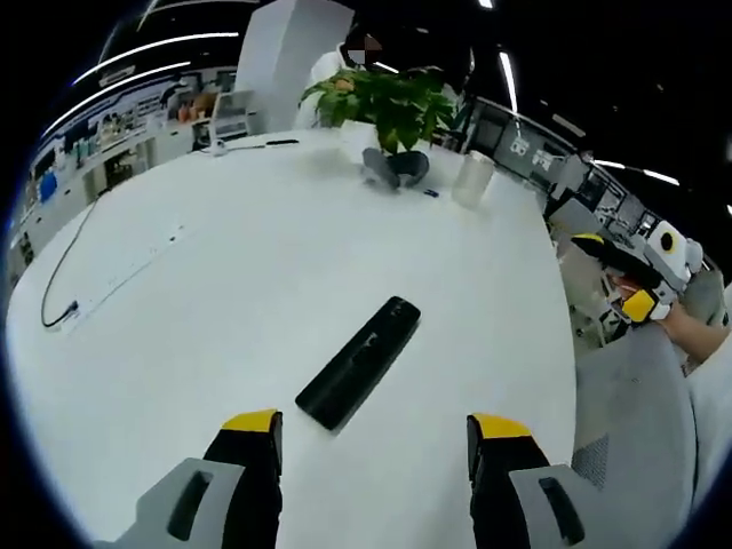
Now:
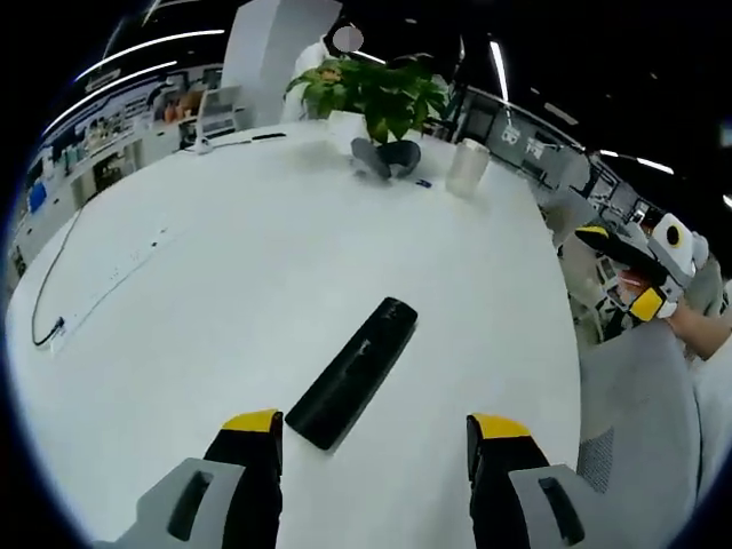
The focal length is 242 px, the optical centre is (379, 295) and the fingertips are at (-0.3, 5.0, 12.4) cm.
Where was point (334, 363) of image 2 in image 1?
[341, 354]
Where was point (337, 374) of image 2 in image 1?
[344, 364]
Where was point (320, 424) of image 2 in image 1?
[327, 407]
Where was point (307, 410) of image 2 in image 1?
[315, 394]
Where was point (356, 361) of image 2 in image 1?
[362, 352]
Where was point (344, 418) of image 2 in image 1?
[349, 402]
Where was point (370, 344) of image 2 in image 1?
[376, 337]
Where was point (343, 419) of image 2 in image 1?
[348, 403]
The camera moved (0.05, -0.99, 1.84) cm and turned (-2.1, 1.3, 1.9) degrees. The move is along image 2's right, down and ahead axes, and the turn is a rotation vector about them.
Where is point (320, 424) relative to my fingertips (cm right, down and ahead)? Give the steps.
In image 1: (327, 407)
Lens distortion: too large to triangulate
Depth ≈ 14.5 cm
Right of the camera ≈ -4.0 cm
Down from the camera ≈ 8.8 cm
Offset = (right, down, depth) − fingertips = (-4.0, 8.8, 14.5) − (-0.3, 5.0, 12.4) = (-3.7, 3.8, 2.1) cm
If I closed now, would that point be between the fingertips? no
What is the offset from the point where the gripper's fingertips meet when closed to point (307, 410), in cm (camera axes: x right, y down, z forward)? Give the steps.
In image 1: (315, 394)
Lens distortion: too large to triangulate
Depth ≈ 15.0 cm
Right of the camera ≈ -5.1 cm
Down from the camera ≈ 8.0 cm
Offset = (right, down, depth) − fingertips = (-5.1, 8.0, 15.0) − (-0.3, 5.0, 12.4) = (-4.8, 3.0, 2.6) cm
If I closed now, would that point be between the fingertips? no
